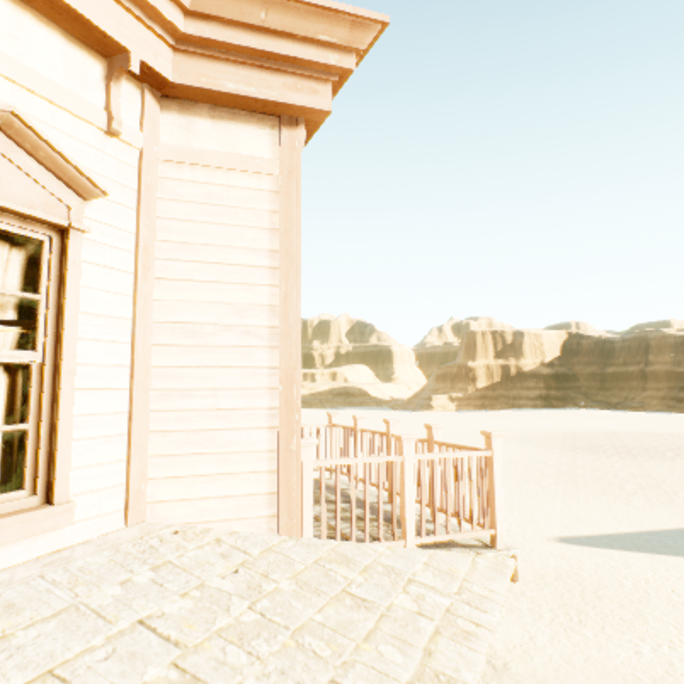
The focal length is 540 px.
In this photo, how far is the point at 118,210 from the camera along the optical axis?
12.3 ft

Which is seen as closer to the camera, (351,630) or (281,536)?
(351,630)

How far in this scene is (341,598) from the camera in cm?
355

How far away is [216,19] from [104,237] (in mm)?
1895

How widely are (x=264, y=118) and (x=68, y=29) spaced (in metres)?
1.58

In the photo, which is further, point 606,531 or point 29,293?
point 606,531

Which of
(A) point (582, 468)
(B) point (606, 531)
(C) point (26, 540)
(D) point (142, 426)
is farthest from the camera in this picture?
(A) point (582, 468)

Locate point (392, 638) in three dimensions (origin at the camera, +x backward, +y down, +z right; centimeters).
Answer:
(-324, 169, 28)

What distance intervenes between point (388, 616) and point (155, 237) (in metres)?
3.07

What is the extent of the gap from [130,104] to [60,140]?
77 centimetres

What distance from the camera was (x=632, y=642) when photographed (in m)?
11.0

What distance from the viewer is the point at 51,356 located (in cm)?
328

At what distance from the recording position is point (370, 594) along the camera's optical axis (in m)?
3.70

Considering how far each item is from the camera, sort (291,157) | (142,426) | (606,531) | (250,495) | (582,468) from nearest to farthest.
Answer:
(142,426) → (250,495) → (291,157) → (606,531) → (582,468)

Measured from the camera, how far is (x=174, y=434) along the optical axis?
4.02 m

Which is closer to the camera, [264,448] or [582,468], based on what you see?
[264,448]

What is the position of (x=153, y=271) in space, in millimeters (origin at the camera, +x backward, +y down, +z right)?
(-4016, -540, -1422)

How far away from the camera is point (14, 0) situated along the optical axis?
302cm

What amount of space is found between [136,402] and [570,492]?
25727 mm

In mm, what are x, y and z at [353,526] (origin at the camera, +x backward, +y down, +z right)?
(-4613, 1515, 76)

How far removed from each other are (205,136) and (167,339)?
1.66 metres

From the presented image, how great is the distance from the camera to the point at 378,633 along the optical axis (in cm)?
326

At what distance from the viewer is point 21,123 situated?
115 inches
